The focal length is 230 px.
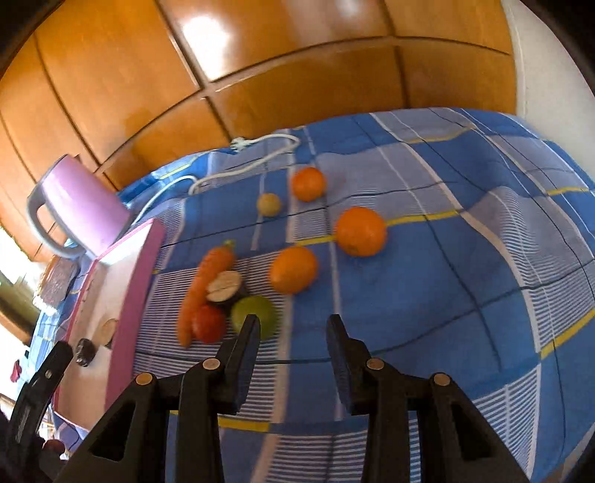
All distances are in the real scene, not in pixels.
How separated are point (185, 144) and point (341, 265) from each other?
46.4 cm

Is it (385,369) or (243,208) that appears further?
(243,208)

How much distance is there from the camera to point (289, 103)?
14.89 inches

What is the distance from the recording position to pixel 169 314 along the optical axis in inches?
8.06

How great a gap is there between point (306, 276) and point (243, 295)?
0.173 ft

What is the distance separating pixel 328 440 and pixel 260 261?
0.533 ft

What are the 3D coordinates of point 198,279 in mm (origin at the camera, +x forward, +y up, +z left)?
(188, -18, 82)

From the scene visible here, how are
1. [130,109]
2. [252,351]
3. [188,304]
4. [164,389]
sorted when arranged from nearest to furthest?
[164,389] → [252,351] → [188,304] → [130,109]

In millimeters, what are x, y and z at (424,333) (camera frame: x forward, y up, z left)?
(124, -48, -85)

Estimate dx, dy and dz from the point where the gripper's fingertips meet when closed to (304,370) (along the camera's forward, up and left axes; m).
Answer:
(0.006, -0.035, -0.007)

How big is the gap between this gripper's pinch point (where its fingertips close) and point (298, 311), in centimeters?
3.8

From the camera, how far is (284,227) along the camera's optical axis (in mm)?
238

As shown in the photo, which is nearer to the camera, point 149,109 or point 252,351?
point 252,351

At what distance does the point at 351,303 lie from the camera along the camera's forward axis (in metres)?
0.158

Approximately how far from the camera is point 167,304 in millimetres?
215

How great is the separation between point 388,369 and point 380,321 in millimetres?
74

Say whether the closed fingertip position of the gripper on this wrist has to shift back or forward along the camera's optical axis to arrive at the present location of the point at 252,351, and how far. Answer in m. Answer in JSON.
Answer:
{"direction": "back", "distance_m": 0.031}

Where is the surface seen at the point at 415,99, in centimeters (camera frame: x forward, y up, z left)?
(34.4, 34.2, -26.4)

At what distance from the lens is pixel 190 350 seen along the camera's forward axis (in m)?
0.172

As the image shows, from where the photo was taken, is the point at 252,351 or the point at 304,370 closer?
the point at 252,351

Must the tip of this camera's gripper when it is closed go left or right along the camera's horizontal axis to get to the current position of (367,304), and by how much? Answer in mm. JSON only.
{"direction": "right", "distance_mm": 52}

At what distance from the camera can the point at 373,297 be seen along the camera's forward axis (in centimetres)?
15.5

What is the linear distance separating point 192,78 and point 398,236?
1.540ft

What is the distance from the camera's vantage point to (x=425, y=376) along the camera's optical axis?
0.107 m

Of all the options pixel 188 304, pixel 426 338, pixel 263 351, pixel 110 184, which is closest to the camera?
pixel 426 338

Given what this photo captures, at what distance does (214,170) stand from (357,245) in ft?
1.116

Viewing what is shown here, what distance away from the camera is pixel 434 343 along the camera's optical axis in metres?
0.117
